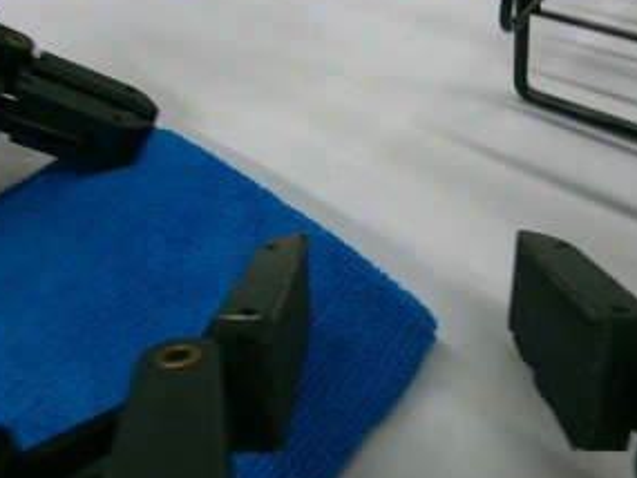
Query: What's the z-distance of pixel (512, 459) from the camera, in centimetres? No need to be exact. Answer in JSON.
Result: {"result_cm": 10}
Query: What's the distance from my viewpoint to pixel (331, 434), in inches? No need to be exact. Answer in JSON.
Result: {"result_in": 4}
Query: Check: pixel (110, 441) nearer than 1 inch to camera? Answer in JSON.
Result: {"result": false}
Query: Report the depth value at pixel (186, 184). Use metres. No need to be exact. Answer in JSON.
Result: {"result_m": 0.16}
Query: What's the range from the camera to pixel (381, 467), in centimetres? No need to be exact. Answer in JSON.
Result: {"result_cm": 11}
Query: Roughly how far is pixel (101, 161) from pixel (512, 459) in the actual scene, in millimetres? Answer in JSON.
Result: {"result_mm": 157}
